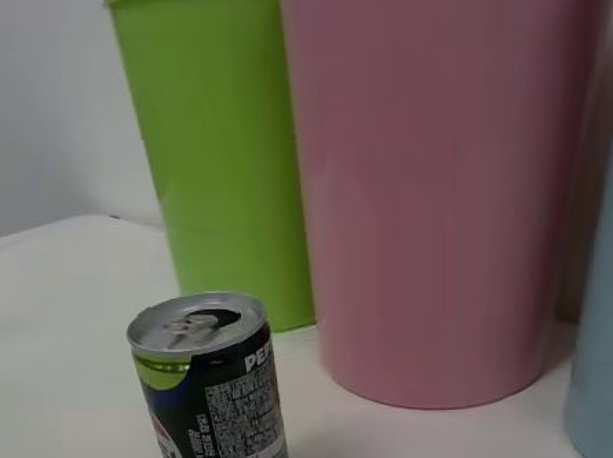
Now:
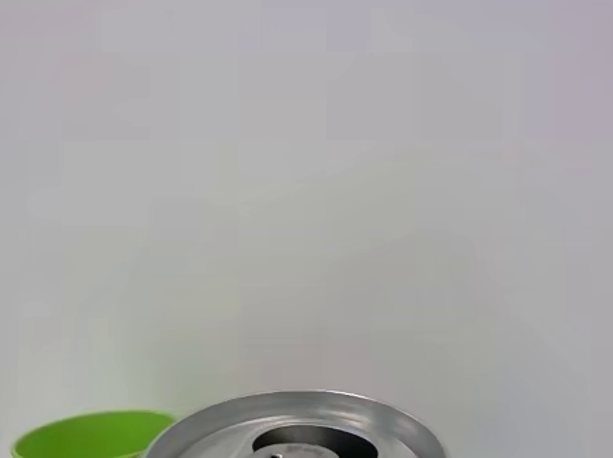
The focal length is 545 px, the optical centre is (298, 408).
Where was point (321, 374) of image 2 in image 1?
out of view
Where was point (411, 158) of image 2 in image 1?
out of view
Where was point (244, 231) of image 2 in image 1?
out of view
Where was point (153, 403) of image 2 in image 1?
out of view
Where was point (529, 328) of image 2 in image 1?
out of view
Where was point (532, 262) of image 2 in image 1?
out of view
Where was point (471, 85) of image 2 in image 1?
out of view
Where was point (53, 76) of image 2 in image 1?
out of view
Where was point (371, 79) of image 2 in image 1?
out of view
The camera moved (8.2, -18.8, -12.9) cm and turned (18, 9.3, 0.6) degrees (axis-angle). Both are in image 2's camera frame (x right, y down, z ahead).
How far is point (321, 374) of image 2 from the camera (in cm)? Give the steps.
Match in image 1: out of view, so can't triangulate
Estimated depth ≈ 48.0 cm
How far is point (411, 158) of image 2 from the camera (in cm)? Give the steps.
Match in image 1: out of view, so can't triangulate
Estimated depth ≈ 38.8 cm
